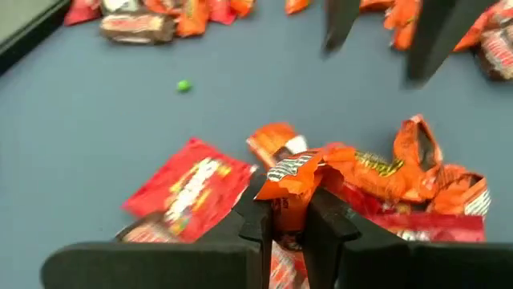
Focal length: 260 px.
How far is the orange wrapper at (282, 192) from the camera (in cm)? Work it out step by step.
Physical size ≈ 1.5 cm
Edge pixels: (263, 186), (309, 200)
Apparent size = √((309 − 263)² + (200 − 186)²) = 48 px
Depth = focal length × physical size / apparent size = 260 × 1.5 / 48 = 8.1 cm
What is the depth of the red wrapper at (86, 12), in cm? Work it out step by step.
Physical size ≈ 4.6 cm
Edge pixels: (67, 12), (100, 12)
Apparent size = 100 − 67 = 33 px
Depth = focal length × physical size / apparent size = 260 × 4.6 / 33 = 36.2 cm
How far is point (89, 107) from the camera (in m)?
0.269
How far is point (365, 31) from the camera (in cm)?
34.1
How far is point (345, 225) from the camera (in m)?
0.065
